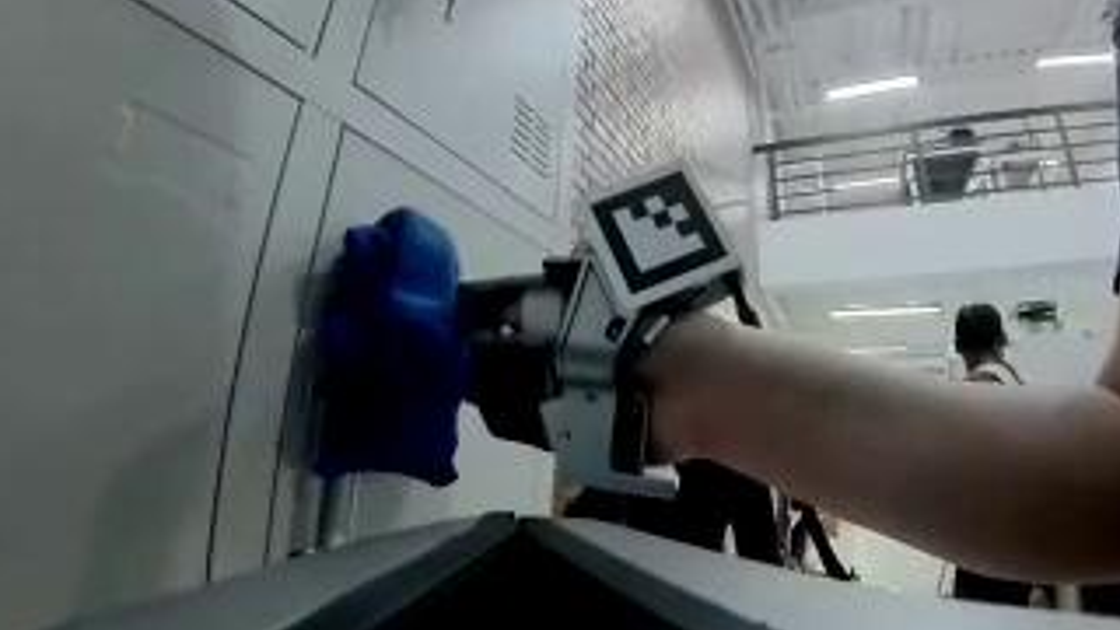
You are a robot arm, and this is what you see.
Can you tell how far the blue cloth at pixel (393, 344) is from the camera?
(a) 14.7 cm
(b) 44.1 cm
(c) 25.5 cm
(c)

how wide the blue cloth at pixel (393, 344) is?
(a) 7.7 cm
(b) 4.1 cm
(a)

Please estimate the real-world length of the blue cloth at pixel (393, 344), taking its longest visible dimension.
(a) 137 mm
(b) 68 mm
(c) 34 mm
(a)

